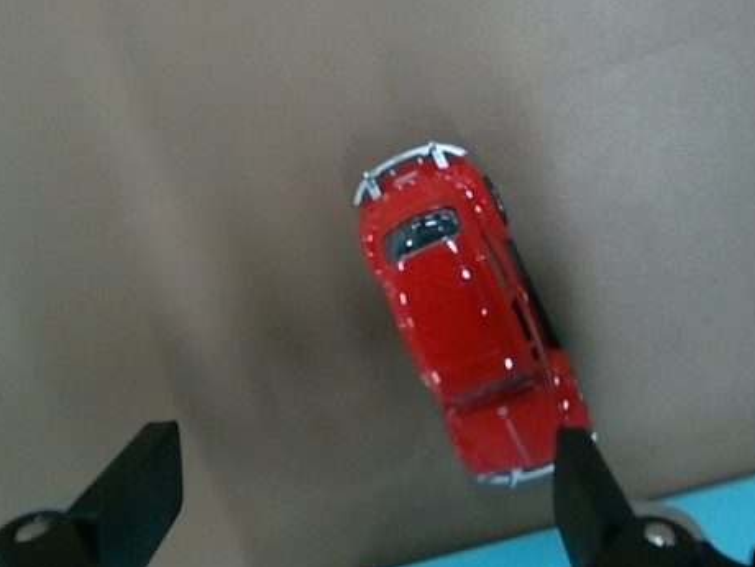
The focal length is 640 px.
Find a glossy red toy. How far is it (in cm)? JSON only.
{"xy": [439, 248], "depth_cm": 18.3}
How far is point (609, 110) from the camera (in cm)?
20.2
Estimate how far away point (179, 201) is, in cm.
22.8
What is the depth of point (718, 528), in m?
0.198
